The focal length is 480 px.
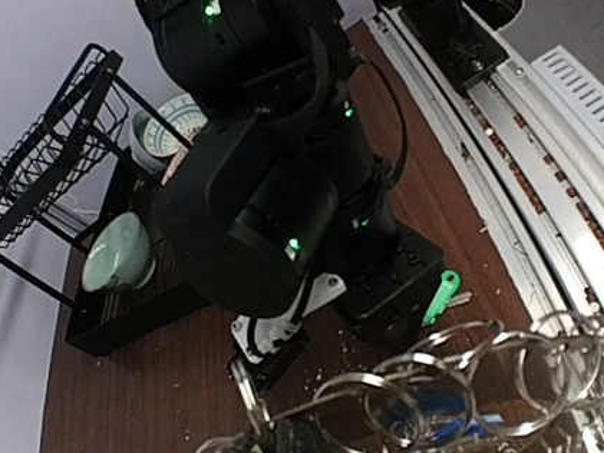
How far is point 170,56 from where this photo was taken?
21.3 centimetres

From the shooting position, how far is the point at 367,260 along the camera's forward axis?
0.275 meters

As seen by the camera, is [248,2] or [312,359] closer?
[248,2]

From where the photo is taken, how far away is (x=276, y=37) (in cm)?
18.9

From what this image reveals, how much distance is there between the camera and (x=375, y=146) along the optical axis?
1.700ft

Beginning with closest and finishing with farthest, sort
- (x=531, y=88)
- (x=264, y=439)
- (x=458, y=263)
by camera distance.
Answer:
(x=264, y=439) → (x=458, y=263) → (x=531, y=88)

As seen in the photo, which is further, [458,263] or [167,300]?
[167,300]

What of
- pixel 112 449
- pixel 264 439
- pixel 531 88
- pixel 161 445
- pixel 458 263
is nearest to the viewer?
pixel 264 439

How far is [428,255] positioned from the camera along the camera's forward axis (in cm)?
27.8

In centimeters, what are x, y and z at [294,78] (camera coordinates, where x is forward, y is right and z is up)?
(20.3, -0.3, 6.5)

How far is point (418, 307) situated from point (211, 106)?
0.184 meters

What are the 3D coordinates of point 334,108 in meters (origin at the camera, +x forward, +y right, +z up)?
(0.216, 0.015, 0.054)

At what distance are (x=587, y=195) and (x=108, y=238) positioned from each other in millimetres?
566

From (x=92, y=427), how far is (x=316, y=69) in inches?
22.87

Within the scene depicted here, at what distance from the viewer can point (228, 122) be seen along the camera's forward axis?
207mm

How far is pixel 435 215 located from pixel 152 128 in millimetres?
484

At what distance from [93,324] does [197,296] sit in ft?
0.780

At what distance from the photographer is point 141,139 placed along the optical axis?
71.1 cm

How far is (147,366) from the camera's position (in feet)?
1.850

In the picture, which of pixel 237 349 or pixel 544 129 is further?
pixel 544 129

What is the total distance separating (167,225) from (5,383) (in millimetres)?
667

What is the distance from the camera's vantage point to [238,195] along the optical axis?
0.181 meters

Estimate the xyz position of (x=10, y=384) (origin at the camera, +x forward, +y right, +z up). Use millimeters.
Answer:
(649, -460, -262)
